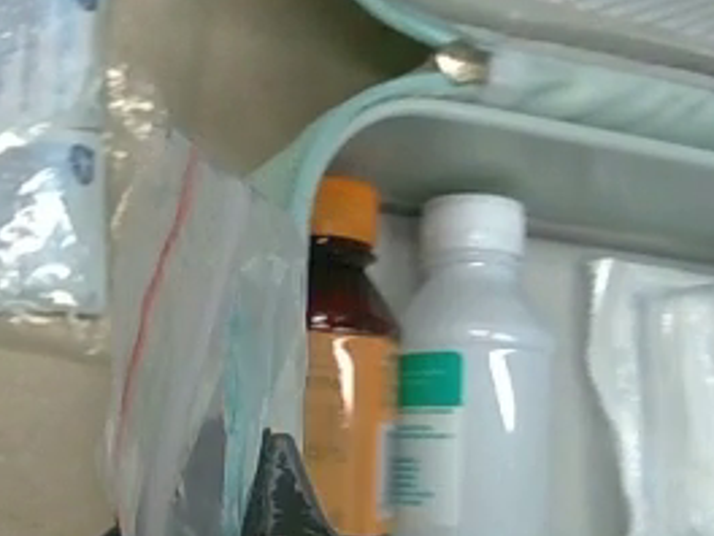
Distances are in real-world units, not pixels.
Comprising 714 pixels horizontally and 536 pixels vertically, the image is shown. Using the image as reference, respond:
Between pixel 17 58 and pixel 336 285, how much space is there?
105 millimetres

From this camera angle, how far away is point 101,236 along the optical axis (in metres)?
0.280

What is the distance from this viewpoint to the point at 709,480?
0.326 meters

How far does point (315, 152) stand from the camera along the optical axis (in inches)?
8.87

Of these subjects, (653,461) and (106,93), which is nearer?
(106,93)

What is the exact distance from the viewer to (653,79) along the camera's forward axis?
0.862ft

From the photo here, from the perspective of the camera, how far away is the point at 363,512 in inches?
9.89

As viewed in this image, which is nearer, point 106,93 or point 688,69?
point 688,69

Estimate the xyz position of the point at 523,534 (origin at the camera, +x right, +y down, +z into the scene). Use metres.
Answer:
(0.042, 0.068, 0.270)

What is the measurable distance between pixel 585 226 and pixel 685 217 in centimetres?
3.0

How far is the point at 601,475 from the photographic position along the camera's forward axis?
0.325 meters

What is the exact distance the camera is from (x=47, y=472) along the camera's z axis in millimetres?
270

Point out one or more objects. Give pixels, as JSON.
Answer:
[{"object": "clear zip bag", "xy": [171, 337]}]

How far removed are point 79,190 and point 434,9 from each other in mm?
105

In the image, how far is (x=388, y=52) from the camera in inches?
13.10

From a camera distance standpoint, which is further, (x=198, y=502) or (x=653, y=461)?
(x=653, y=461)

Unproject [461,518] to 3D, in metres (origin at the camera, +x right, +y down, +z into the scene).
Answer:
(0.026, 0.062, 0.263)

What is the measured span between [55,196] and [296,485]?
178 millimetres
